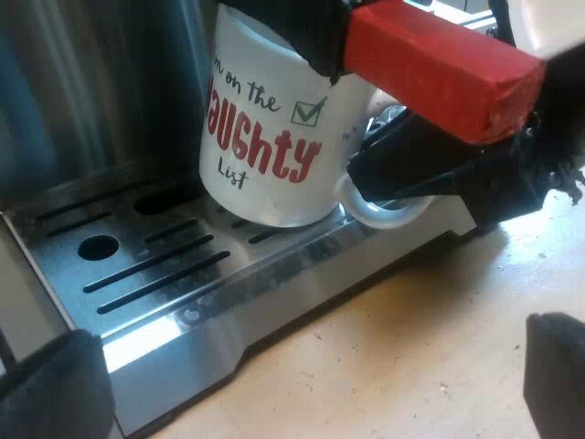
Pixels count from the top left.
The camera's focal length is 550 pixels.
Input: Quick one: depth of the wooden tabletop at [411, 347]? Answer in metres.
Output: 0.298 m
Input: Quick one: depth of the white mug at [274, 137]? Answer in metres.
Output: 0.230 m
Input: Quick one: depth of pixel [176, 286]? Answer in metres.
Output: 0.253 m
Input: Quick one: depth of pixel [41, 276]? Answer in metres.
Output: 0.251 m
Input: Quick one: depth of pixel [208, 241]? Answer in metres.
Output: 0.276 m
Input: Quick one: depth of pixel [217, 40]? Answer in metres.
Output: 0.221 m
